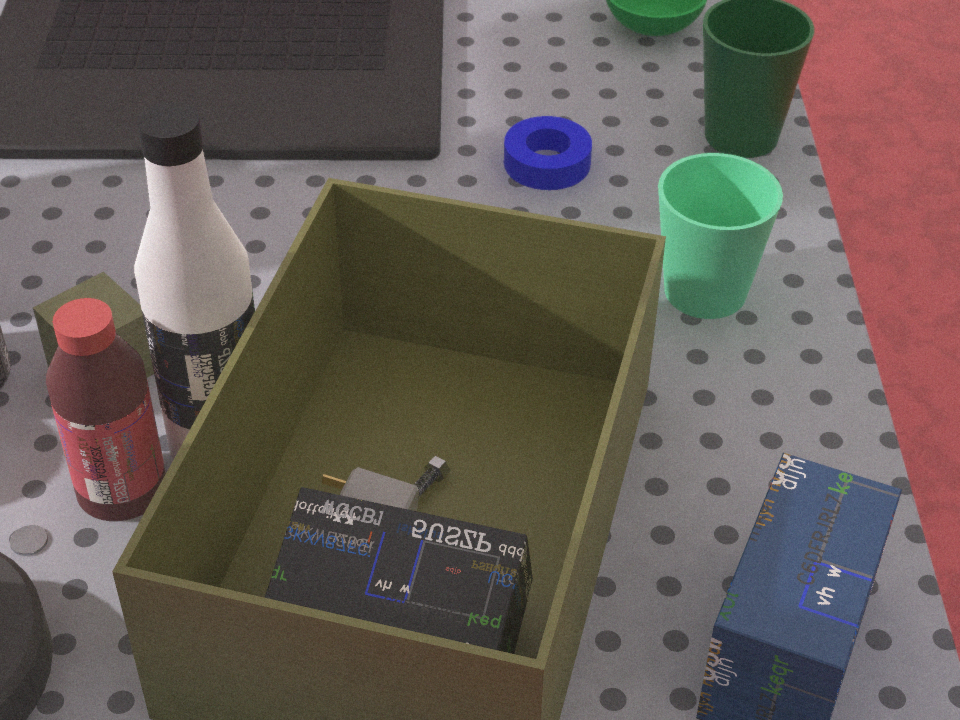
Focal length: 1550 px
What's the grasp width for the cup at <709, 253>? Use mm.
Roughly 67 millimetres.
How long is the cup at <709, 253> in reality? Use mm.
About 104 millimetres.
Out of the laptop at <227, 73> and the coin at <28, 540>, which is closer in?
The coin, by the look of it.
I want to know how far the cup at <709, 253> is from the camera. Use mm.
The camera is 950 millimetres from the cup at <709, 253>.
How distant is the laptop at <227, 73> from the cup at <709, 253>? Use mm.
Close to 427 millimetres.
